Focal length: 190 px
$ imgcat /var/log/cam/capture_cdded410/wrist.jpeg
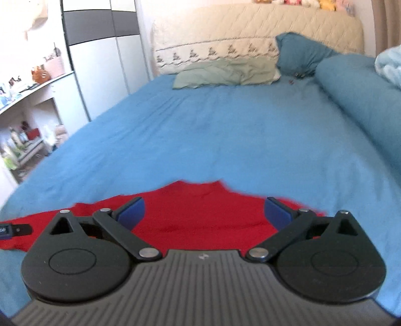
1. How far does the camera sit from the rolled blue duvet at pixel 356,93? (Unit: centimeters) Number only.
45.2
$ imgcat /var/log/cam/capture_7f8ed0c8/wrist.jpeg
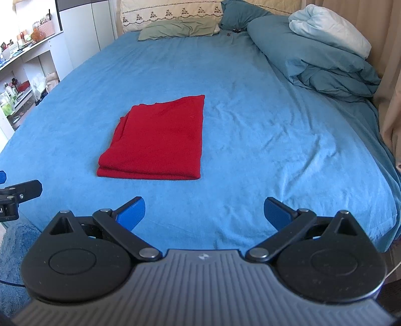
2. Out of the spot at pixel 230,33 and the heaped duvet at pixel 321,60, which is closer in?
heaped duvet at pixel 321,60
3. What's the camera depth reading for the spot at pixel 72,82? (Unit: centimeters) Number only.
70.4
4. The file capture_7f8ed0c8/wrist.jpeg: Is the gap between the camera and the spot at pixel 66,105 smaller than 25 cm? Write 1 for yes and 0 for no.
0
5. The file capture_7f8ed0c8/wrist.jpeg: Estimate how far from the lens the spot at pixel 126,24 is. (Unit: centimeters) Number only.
143.5
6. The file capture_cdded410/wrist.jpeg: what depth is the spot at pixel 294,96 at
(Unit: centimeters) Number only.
68.3
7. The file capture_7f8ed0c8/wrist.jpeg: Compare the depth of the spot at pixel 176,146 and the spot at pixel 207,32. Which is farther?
spot at pixel 207,32
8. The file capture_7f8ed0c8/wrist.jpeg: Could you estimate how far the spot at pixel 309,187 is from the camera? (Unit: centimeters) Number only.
31.6
